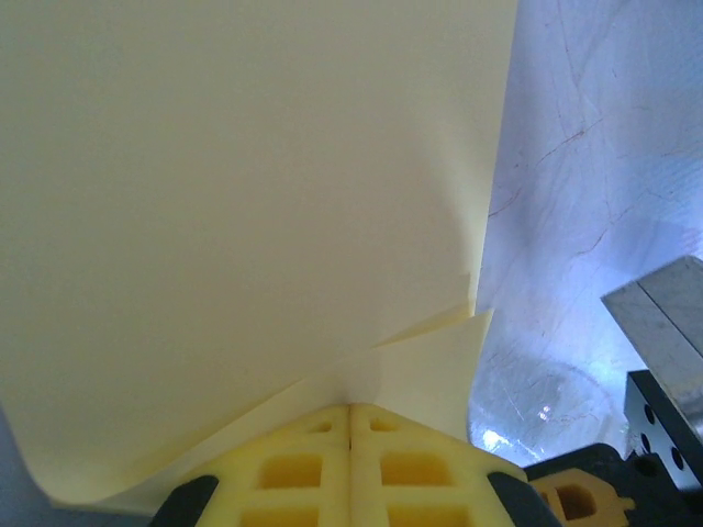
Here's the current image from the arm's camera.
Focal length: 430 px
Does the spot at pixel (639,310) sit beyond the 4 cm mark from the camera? Yes.
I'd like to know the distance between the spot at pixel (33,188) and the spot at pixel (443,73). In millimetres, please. About 71 mm.
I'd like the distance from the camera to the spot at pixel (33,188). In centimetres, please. About 4.7 cm.
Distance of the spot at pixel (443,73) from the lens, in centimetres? About 8.3 cm.
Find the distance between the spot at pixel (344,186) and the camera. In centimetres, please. About 7.5 cm.
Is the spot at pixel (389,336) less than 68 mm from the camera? No.
